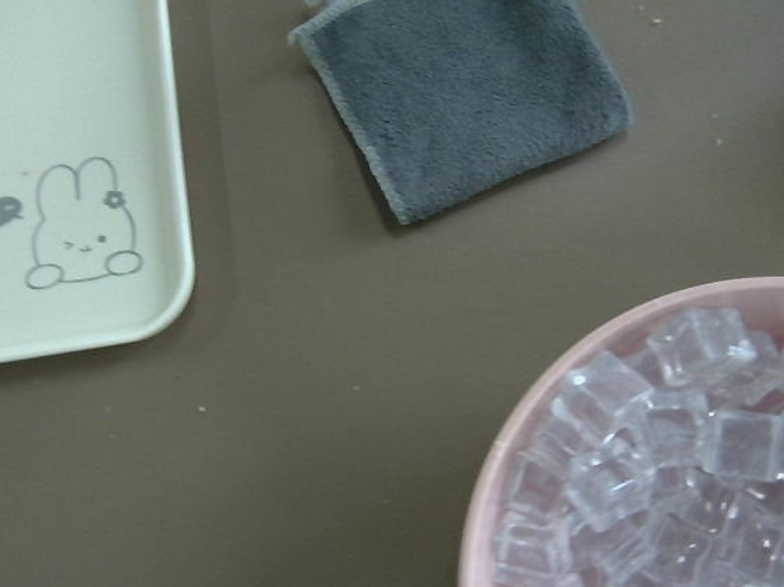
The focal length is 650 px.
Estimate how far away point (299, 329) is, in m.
0.35
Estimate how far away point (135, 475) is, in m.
0.34
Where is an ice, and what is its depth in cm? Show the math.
Location: (701, 344)
Edges: (661, 364), (744, 326)
Apparent size = sqrt((744 - 661)^2 + (364 - 326)^2) = 91 px
Real size: about 3.3 cm
Depth = focal length * real size / apparent size = 650 * 3.3 / 91 = 23.6 cm
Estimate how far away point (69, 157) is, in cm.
36.9
